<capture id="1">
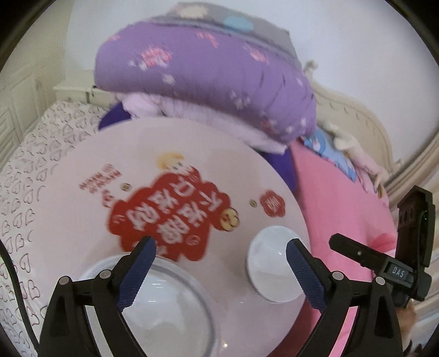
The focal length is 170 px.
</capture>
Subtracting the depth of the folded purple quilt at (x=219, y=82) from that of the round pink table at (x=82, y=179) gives -30.1 cm.
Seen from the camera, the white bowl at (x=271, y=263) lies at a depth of 25.1 cm.
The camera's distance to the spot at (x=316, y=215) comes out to 73.9 cm.
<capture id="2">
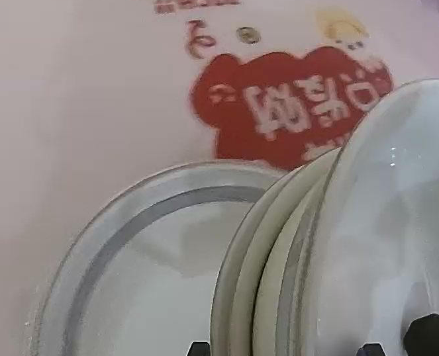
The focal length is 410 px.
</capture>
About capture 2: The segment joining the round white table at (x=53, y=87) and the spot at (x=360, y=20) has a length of 35.8 cm.
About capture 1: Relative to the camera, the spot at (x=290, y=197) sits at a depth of 48.1 cm.
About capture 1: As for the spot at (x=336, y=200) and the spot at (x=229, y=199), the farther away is the spot at (x=336, y=200).
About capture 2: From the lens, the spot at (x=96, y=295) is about 23.6 cm away.
